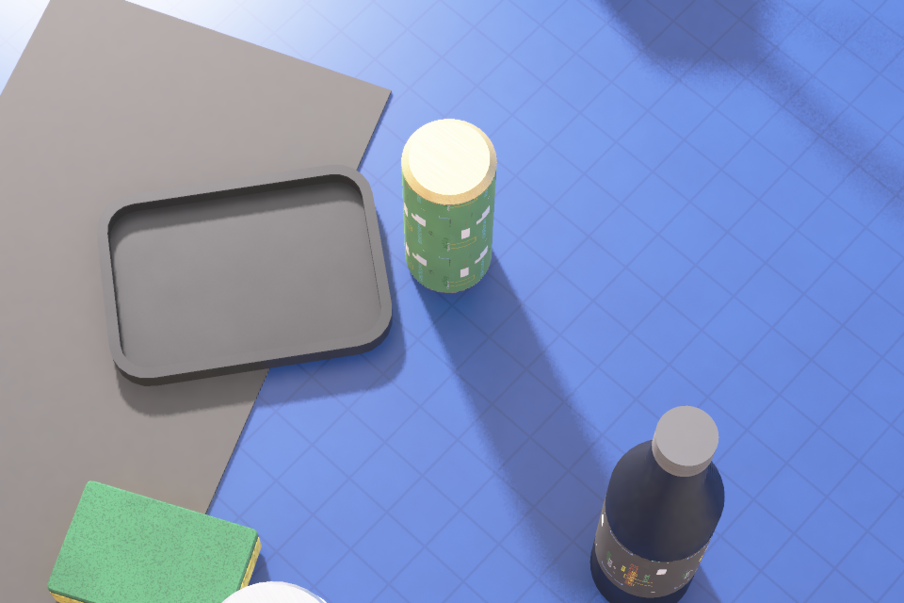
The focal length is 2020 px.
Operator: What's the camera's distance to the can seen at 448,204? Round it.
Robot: 111cm
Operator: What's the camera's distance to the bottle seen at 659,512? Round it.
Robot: 101cm
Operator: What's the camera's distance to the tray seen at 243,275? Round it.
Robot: 123cm
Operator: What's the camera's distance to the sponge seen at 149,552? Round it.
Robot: 114cm
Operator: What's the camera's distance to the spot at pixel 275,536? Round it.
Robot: 117cm
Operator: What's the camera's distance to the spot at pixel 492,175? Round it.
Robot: 112cm
